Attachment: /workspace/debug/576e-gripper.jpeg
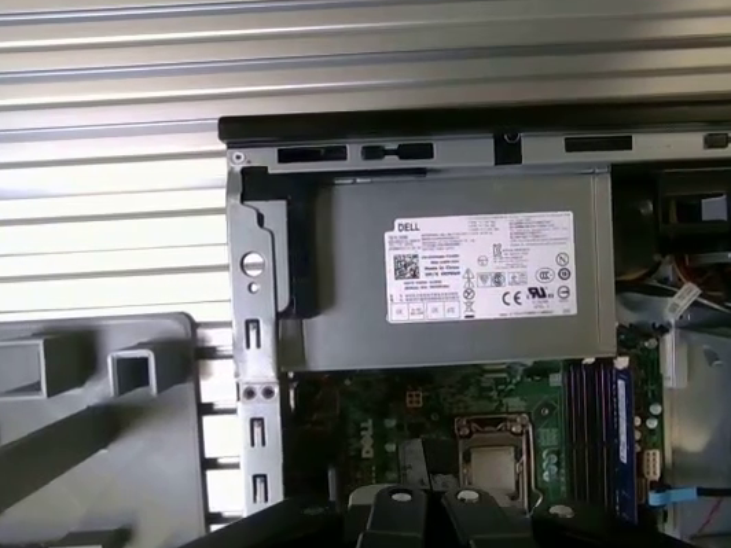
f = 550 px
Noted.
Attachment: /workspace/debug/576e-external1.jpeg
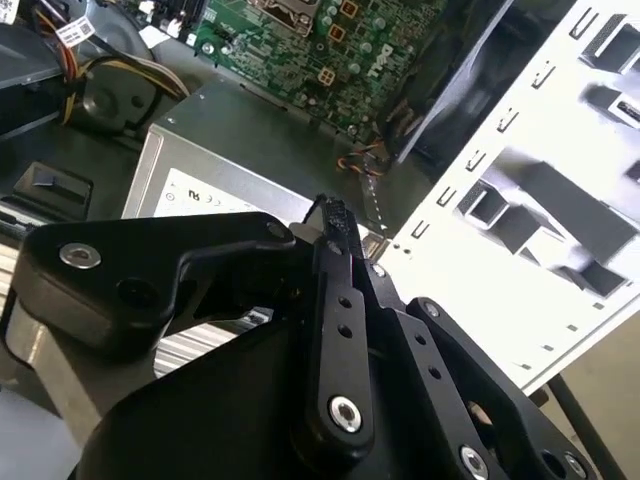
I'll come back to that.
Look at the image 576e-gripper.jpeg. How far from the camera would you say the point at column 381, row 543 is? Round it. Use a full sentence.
The range from the camera to the point at column 381, row 543 is 4 inches.

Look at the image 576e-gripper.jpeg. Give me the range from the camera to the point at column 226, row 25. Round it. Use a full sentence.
Along the camera's viewing axis, the point at column 226, row 25 is 15 inches out.

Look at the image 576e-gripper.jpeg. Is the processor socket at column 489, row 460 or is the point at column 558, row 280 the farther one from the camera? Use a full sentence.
Of the processor socket at column 489, row 460 and the point at column 558, row 280, the more distant from the viewpoint is the processor socket at column 489, row 460.

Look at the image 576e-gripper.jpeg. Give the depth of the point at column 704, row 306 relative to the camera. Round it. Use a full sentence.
The distance from the camera to the point at column 704, row 306 is 14 inches.

